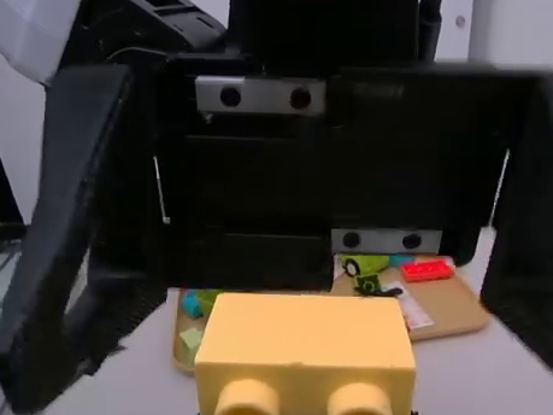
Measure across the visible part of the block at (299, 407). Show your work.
True span ≈ 3.1 cm
Endpoints: (198, 403), (409, 412)
Apparent span = sqrt((409 - 198)^2 + (412 - 403)^2) = 211 px
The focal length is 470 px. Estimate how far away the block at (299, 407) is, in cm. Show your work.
Depth = focal length * true span / apparent span = 470 * 3.1 / 211 = 6.9 cm
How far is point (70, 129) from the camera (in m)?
0.096
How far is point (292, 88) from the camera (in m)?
0.127
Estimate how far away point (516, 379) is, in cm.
48.3
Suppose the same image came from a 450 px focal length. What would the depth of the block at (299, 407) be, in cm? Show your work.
Depth = focal length * true span / apparent span = 450 * 3.1 / 211 = 6.6 cm
